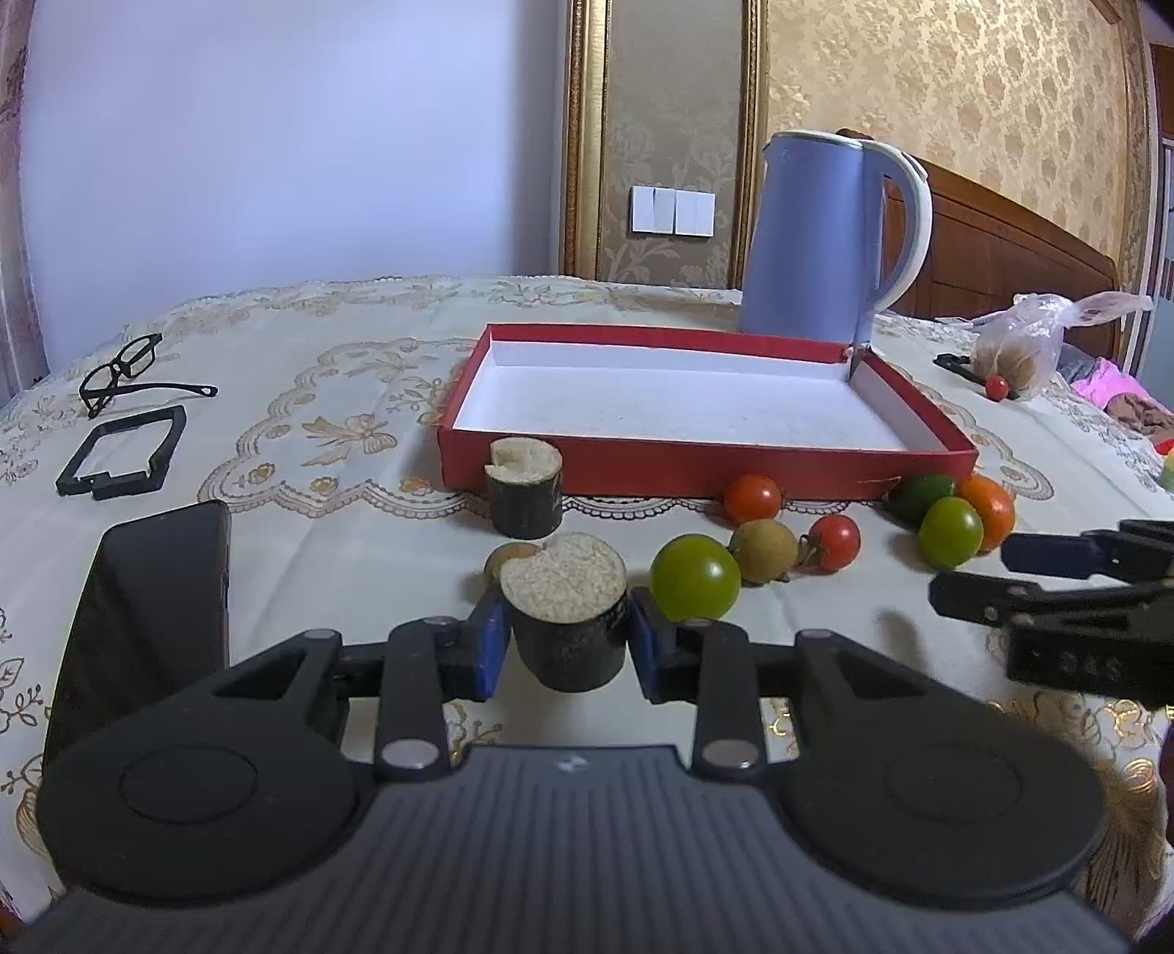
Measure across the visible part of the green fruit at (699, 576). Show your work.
True span ≈ 3.3 cm
Edge pixels: (650, 580), (740, 573)
Span in the image = √((740 - 650)² + (580 - 573)²) = 90 px
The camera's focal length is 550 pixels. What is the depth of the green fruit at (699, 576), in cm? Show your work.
Distance = focal length × true span / span in the image = 550 × 3.3 / 90 = 20.2 cm
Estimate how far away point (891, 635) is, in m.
0.187
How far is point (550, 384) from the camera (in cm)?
39.1
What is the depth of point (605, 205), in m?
0.920
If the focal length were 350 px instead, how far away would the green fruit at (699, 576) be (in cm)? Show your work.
Distance = focal length × true span / span in the image = 350 × 3.3 / 90 = 12.8 cm
